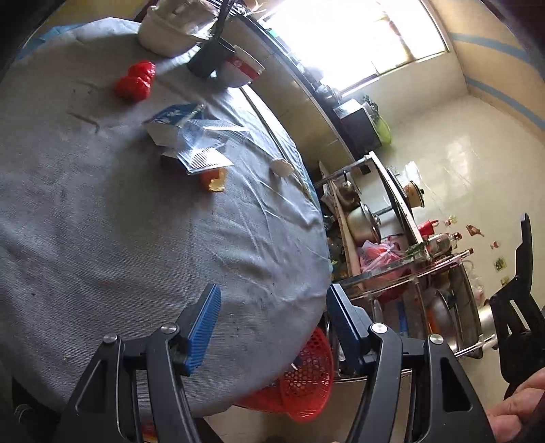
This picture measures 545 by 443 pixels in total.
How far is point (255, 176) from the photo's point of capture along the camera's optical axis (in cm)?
40.3

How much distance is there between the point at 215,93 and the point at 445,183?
5.369ft

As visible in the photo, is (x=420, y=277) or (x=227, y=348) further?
(x=420, y=277)

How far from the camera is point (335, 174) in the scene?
114.0 centimetres

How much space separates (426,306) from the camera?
617 mm

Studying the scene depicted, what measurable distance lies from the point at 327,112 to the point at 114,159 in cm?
165.6

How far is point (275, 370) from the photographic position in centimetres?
24.4

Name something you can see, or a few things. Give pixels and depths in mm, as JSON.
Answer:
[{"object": "worktop", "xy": [102, 238], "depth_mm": 143}]

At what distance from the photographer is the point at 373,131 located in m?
1.580

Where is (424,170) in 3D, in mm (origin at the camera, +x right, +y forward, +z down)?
(1259, 1323, -522)

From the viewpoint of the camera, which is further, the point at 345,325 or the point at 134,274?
the point at 134,274

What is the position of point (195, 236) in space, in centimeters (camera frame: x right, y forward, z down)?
(-9.0, 23.6, 0.3)

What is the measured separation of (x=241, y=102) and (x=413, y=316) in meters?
1.011

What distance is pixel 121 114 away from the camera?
189mm

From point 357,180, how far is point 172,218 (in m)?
1.845

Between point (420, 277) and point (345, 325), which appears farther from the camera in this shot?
point (420, 277)

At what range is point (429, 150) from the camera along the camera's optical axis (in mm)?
1376

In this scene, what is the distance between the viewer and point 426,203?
1180mm
